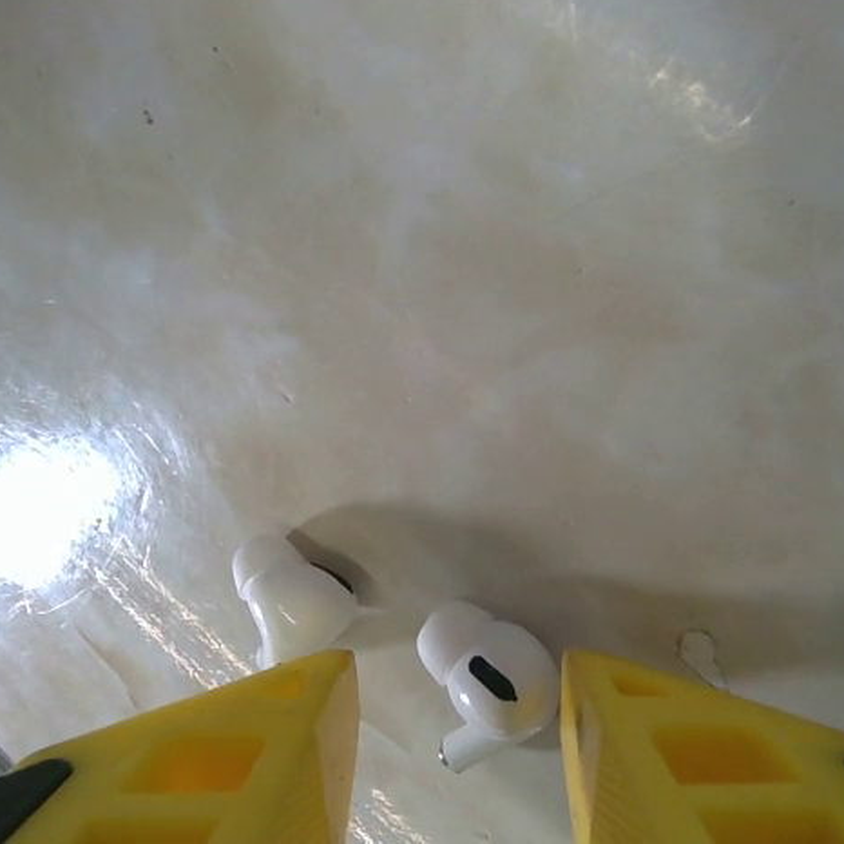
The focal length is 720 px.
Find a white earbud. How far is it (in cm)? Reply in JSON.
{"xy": [500, 676], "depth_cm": 9.9}
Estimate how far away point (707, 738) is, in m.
0.07
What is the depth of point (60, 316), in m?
0.14
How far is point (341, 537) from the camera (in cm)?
12.0
